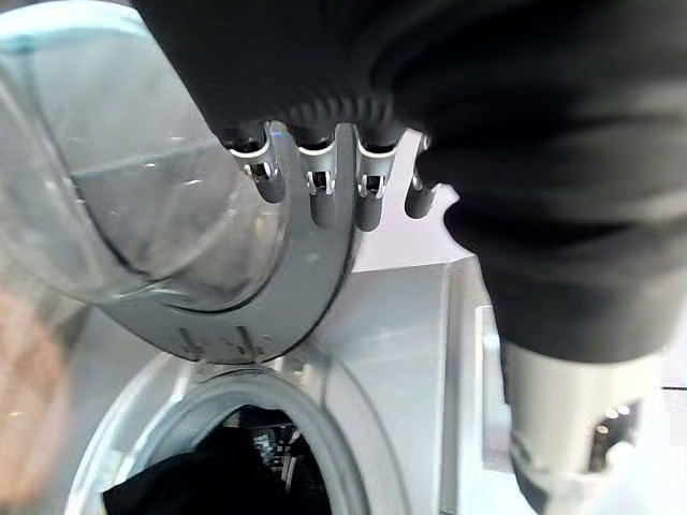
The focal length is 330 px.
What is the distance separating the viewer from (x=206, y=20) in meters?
0.065

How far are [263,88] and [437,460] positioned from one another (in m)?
0.287

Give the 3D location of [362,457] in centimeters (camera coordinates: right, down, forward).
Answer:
(1.0, 16.1, 30.1)

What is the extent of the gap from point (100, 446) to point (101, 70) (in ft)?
1.476

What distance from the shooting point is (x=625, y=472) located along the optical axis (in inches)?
9.11

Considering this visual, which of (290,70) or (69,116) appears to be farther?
(69,116)

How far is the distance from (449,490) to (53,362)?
2.053 feet

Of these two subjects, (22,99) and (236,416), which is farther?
(236,416)

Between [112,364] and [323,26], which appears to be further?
[112,364]

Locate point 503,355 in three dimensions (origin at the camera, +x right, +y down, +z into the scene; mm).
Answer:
(35, 18, 77)

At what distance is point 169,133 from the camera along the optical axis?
0.860ft

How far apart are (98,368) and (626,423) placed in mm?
629

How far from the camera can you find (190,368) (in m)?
0.446

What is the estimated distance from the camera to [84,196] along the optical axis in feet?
0.961

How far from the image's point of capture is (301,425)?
0.353 m

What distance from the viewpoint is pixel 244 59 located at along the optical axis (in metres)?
0.070

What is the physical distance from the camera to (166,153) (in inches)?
10.71

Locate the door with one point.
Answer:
[130,215]
